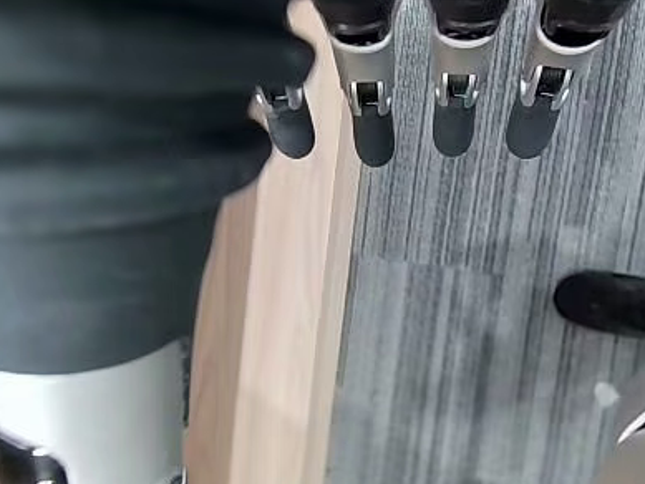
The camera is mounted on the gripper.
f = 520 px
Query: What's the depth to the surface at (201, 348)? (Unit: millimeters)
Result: 743mm
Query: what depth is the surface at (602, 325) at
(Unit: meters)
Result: 0.544m
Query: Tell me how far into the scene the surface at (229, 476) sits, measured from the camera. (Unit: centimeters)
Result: 71.9cm
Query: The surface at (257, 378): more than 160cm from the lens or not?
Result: nope
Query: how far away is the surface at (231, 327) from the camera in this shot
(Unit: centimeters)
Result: 72.2cm
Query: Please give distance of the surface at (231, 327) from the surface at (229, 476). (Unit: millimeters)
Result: 207mm
